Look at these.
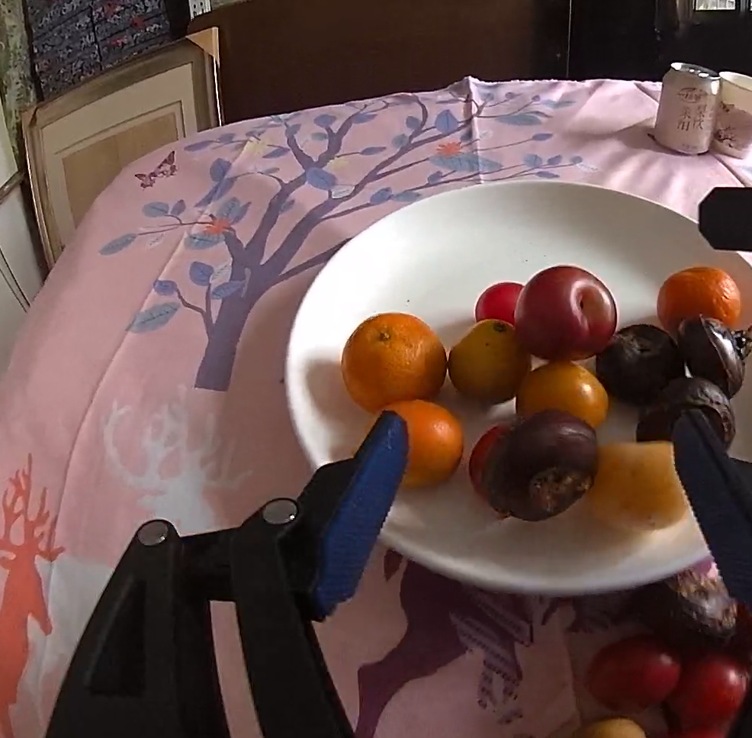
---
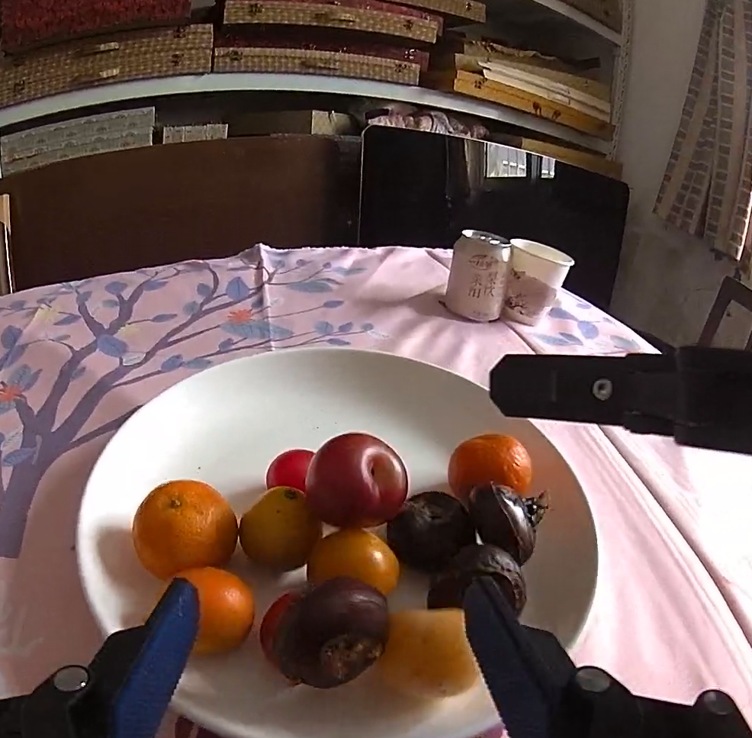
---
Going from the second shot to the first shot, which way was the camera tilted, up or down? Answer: down
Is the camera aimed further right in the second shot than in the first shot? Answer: yes
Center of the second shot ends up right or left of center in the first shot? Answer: right
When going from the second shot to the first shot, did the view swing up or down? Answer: down
